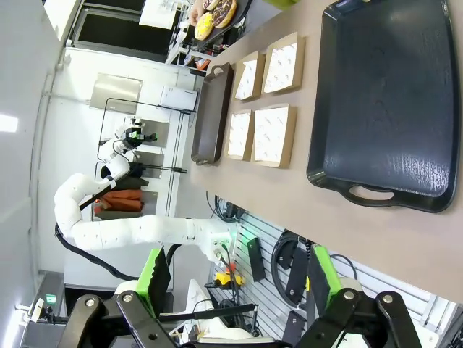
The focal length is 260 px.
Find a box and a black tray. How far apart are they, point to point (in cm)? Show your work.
Box: pixel (283, 69), depth ≈ 62.4 cm
Black tray: pixel (215, 90), depth ≈ 105.4 cm
Gap in the image plane ≈ 22.0 cm
Depth gap = 105.4 - 62.4 = 43.0 cm
Distance = √(gap in the image plane² + depth gap²) = √(22.0² + 43.0²) = 48.3 cm
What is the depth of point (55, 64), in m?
3.156
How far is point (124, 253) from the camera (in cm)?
406.5
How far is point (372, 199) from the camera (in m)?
0.372
